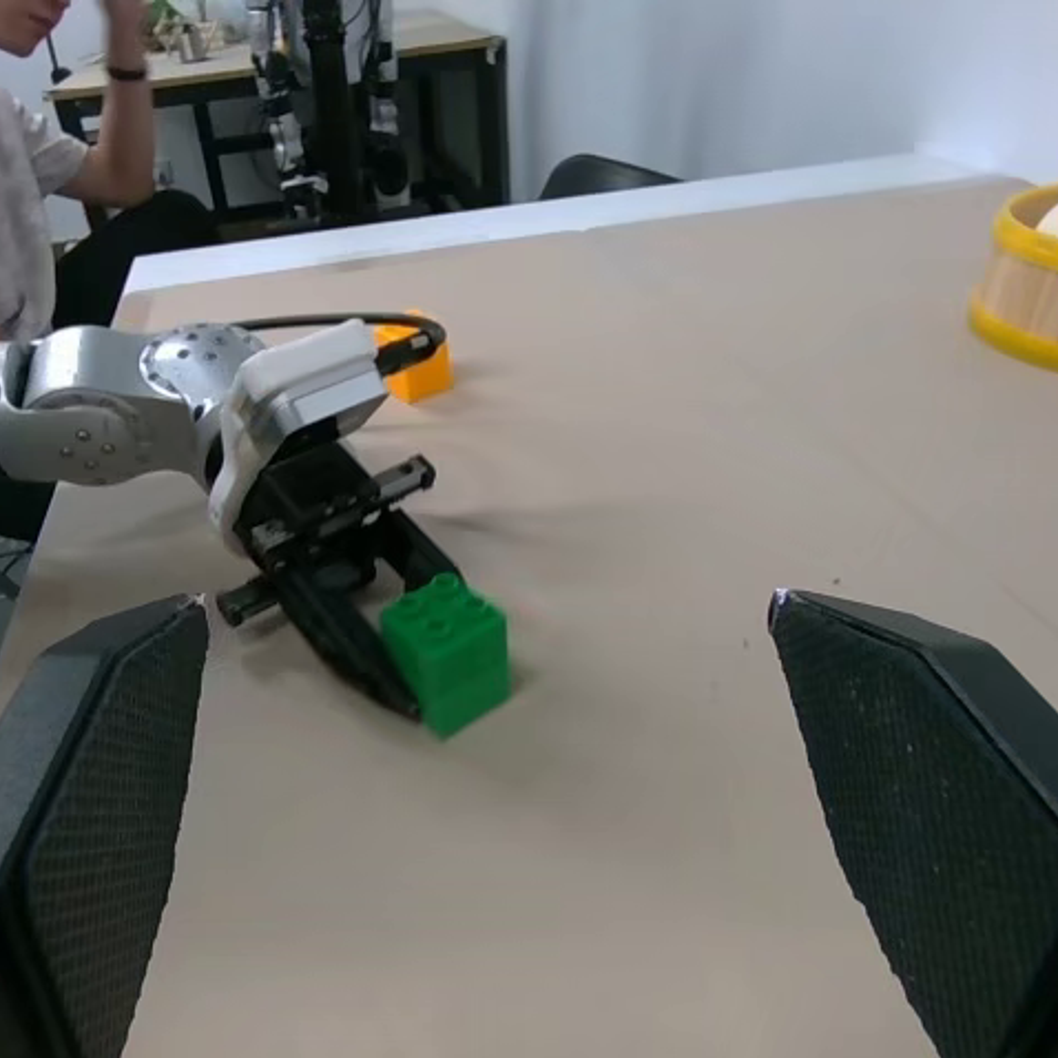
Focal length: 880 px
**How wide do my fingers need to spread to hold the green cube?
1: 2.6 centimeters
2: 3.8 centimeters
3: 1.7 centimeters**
2: 3.8 centimeters

